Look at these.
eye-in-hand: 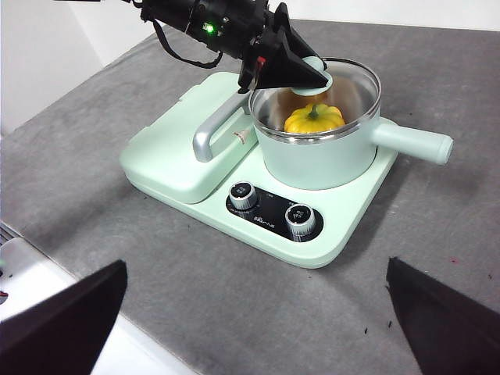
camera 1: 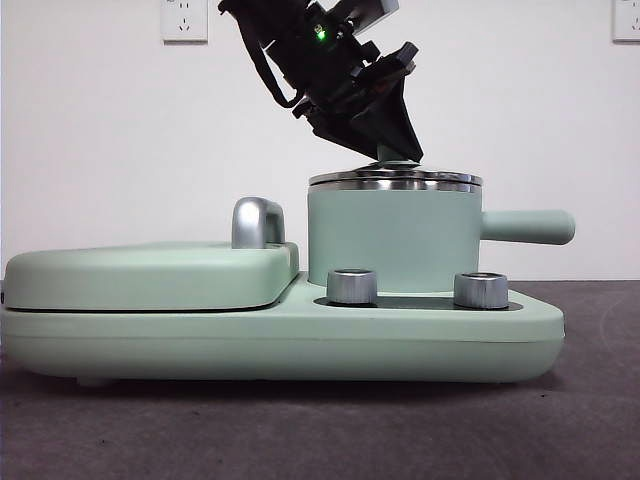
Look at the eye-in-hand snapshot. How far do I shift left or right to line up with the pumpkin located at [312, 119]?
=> right: 7.2 centimeters
